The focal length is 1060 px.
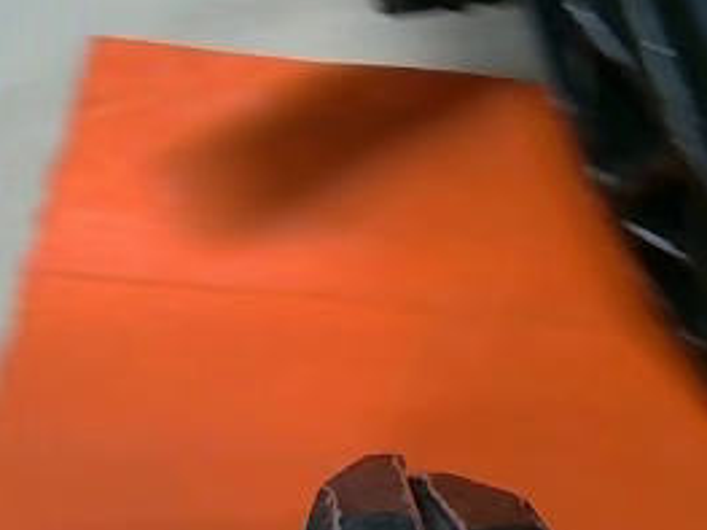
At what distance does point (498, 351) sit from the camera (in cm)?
11.7

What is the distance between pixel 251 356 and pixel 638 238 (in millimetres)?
42

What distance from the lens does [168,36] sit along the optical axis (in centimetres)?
14.3

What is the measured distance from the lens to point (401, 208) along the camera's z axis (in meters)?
0.13

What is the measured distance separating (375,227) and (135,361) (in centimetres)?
3.2

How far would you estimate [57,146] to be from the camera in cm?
13.2

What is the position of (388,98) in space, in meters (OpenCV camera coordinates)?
(0.004, -0.021, 0.137)

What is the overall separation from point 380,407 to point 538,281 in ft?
0.08

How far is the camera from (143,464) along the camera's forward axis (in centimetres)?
10.4

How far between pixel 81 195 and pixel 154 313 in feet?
0.07

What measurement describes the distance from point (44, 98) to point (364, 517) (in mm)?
84

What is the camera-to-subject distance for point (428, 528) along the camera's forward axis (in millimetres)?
75

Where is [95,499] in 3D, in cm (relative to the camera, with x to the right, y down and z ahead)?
(-2.5, 2.3, 10.2)

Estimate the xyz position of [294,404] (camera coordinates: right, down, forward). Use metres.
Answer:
(-0.006, 0.015, 0.109)

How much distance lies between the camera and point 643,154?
108 millimetres

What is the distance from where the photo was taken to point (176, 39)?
0.14 metres

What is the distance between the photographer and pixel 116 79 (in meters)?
0.14
